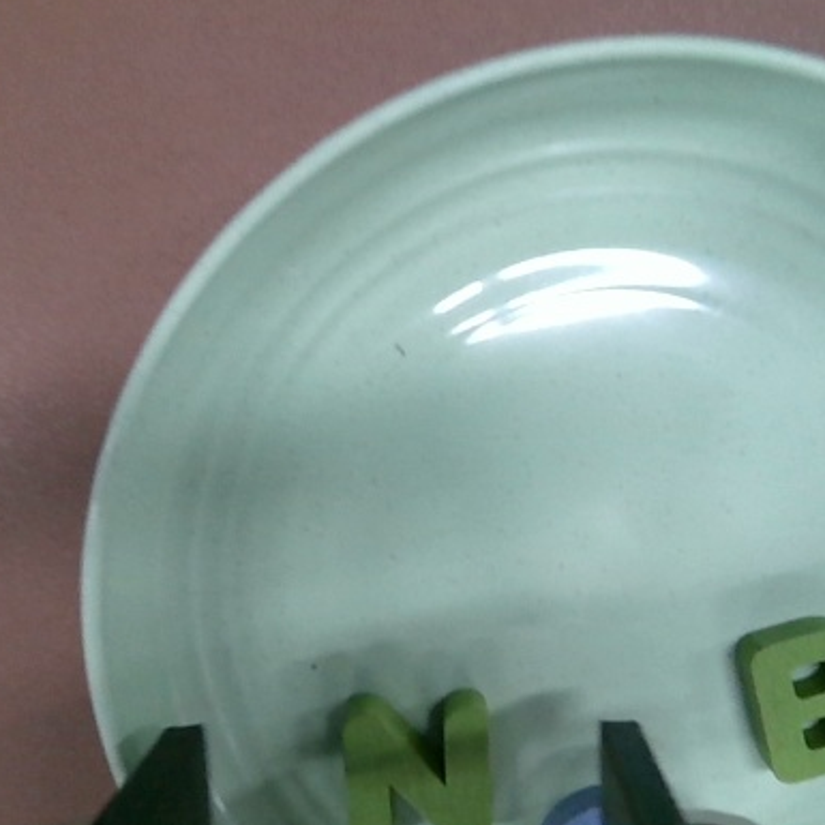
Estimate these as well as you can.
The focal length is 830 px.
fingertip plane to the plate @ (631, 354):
0.6 cm
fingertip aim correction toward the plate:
4.5 cm right, 7.8 cm up
